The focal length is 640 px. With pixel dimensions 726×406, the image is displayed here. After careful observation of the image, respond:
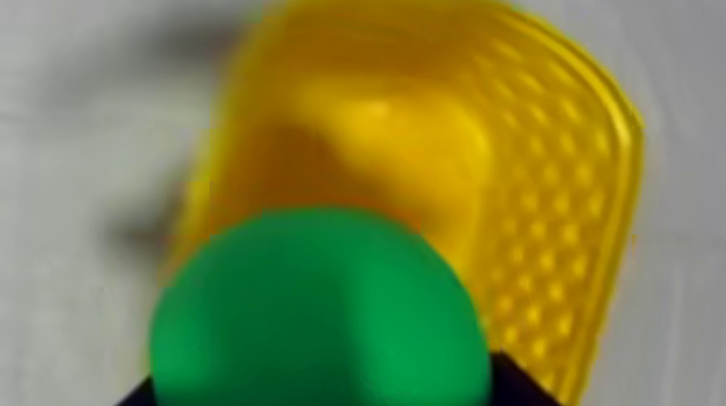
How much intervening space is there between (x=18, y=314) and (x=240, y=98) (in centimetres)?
18.5

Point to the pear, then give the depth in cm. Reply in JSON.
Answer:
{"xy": [320, 373], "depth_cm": 9.4}

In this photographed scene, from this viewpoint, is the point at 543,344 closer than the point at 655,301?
Yes

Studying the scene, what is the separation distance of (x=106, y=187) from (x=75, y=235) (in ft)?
0.098

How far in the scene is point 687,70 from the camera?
0.379 meters

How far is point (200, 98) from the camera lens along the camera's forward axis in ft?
1.043

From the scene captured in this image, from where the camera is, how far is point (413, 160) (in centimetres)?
34.1

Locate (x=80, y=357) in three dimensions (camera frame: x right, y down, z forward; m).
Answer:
(-0.149, 0.080, 0.307)

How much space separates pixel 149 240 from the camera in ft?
1.030

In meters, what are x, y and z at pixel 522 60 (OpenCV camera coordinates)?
(0.072, -0.065, 0.281)

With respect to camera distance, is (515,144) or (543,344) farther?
(515,144)

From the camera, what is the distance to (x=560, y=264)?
0.297 m

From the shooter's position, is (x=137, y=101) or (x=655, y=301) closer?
(x=137, y=101)

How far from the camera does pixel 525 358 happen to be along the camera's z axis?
29.8 cm

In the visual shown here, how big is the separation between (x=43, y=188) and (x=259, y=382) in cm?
25.9

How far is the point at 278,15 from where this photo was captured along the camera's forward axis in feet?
0.717

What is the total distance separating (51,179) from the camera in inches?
11.92

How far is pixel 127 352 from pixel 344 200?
13.9 cm
